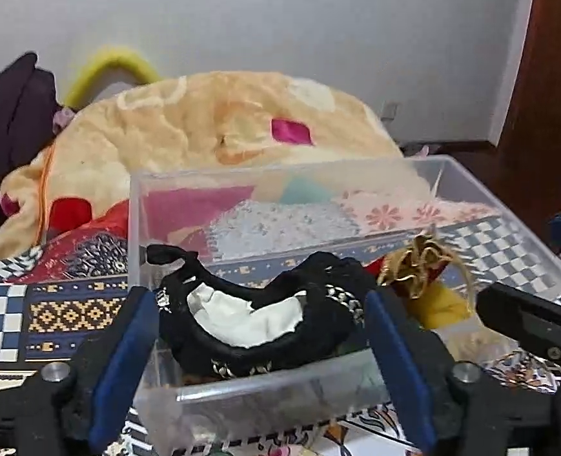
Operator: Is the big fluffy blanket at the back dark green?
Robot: No, the blanket at the back is a pale peach-yellow, not dark green.
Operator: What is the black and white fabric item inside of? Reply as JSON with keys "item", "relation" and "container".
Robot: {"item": "black and white fabric item", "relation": "in", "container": "clear plastic bin"}
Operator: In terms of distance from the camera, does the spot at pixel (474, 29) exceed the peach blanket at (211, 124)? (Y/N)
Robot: Y
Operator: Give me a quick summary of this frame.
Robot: A gripper reaches over a see-through plastic bin holding some cloth items, set on patterned fabrics with a blanket piled up behind it.
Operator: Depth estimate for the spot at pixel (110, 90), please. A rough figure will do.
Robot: Approx. 136 cm
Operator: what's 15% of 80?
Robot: 15% of 80 is 12.
